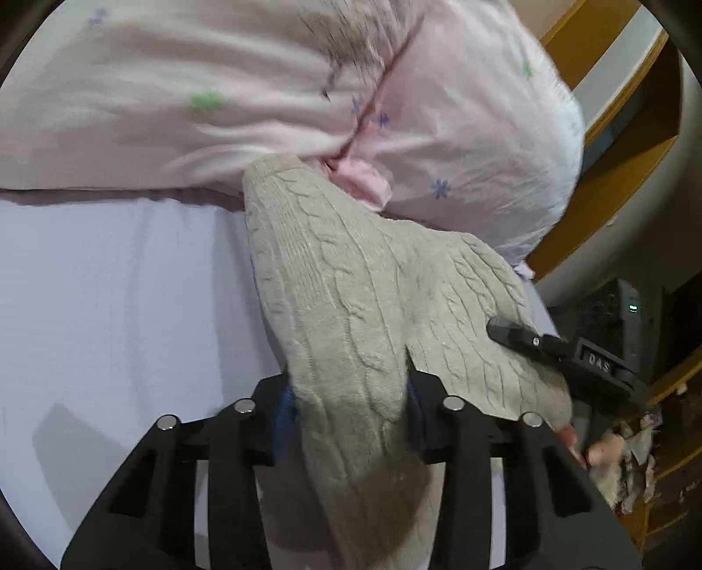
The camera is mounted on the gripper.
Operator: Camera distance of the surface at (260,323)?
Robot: Roughly 0.149 meters.
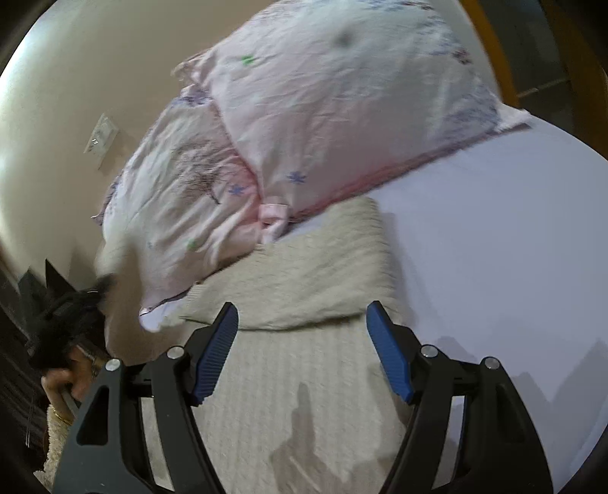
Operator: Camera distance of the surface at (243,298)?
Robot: Roughly 0.314 meters.
